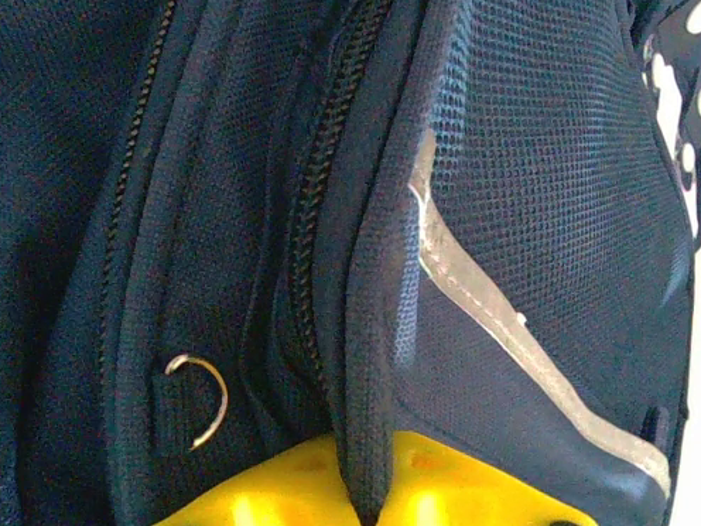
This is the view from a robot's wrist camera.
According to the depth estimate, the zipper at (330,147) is 0.08 metres from the camera.
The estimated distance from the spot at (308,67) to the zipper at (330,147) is 0.02 metres.
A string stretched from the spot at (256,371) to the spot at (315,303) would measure 0.02 metres.
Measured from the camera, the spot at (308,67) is 0.09 metres away.
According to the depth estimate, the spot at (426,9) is 0.08 metres from the camera.
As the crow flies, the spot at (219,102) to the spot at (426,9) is 0.03 metres.
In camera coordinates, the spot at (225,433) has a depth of 0.09 metres.
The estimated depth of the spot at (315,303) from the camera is 0.08 metres.
